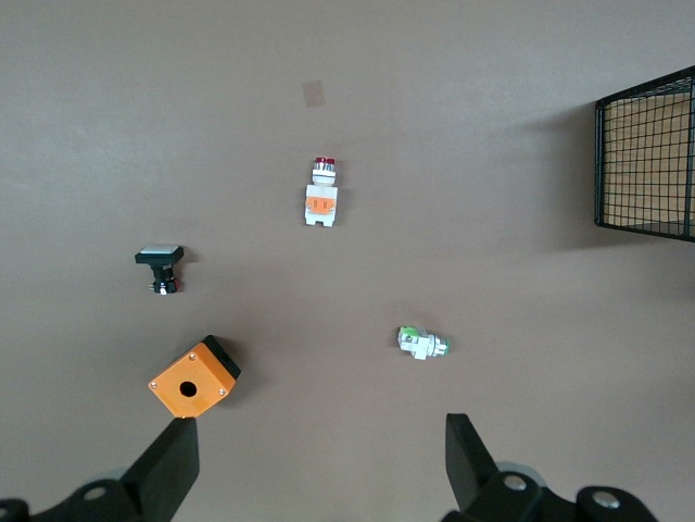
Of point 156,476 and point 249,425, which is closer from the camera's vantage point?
point 156,476

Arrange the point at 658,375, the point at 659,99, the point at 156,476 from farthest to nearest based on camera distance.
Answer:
the point at 658,375
the point at 659,99
the point at 156,476

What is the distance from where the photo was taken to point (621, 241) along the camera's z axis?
1.808ft

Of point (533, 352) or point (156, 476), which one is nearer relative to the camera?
point (156, 476)

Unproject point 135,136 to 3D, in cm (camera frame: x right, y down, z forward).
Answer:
(-27.2, -16.3, 52.8)

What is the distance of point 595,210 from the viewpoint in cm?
54.1

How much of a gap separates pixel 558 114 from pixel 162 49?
49.5 centimetres

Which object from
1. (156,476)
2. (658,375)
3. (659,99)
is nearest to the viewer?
(156,476)

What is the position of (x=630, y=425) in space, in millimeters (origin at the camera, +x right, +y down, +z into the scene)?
(403, 230, 601)

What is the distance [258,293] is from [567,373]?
0.44m

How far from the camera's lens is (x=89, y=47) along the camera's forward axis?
0.51 metres

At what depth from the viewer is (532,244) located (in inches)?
21.73

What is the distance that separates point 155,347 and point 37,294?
0.17m

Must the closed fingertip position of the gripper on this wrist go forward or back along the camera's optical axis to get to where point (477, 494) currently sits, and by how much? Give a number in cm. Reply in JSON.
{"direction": "back", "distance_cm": 5.2}

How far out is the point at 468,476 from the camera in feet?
0.39

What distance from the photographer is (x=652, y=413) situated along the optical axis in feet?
1.96

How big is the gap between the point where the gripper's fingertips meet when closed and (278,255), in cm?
40.9

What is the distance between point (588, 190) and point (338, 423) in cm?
46.2

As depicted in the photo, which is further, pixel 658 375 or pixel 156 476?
pixel 658 375

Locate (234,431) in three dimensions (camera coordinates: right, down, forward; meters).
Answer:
(-0.169, 0.239, 0.607)

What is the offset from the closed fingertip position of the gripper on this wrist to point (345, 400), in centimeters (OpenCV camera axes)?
(0.3, 12.9, 43.2)

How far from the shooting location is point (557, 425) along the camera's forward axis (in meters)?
0.60

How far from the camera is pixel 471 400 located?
1.953 feet

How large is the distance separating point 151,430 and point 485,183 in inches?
22.86

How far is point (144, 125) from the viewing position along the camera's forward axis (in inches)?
20.68

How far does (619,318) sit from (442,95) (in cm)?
38.3

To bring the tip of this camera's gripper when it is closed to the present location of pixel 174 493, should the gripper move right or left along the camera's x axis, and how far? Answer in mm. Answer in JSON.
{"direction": "left", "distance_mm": 45}
